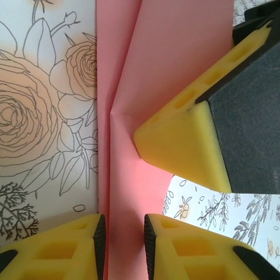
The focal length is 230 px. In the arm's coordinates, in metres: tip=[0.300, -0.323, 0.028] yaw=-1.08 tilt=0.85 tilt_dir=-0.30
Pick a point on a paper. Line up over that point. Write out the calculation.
Paper: pixel (166, 58)
Spot straight below the gripper: (112, 219)
Gap right in the picture: about 0.022 m
Gap up in the picture: about 0.075 m
Picture right, in the arm's axes = (cos(yaw), sin(yaw)) = (cos(-1.08), sin(-1.08)) = (0.471, -0.882)
Picture up, in the arm's axes = (-sin(yaw), cos(yaw)) = (0.882, 0.471)
Move = gap right * picture right + gap up * picture up = 0.022 * (0.471, -0.882) + 0.075 * (0.882, 0.471) = (0.077, 0.016) m
Target = tip + move = (0.300, -0.323) + (0.077, 0.016) = (0.377, -0.307) m
Distance to move = sqrt(0.077^2 + 0.016^2) = 0.079 m
Lined up before the move (within 0.02 m)? 0.079 >= 0.02, so no
